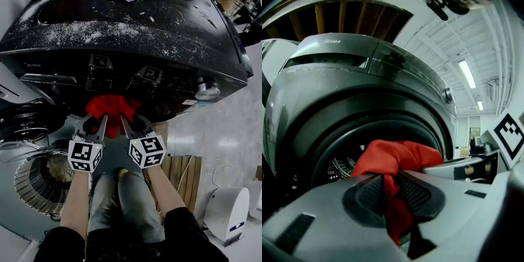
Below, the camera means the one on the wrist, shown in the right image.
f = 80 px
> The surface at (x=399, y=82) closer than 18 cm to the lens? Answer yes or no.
Yes
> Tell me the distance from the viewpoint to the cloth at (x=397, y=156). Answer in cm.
About 10.9 cm
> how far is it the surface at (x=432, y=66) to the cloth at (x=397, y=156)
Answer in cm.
About 264.7 cm
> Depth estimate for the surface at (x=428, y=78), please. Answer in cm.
About 16.6 cm
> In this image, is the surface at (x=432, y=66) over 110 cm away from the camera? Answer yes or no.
Yes
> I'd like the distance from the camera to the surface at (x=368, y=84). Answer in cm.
About 11.3 cm
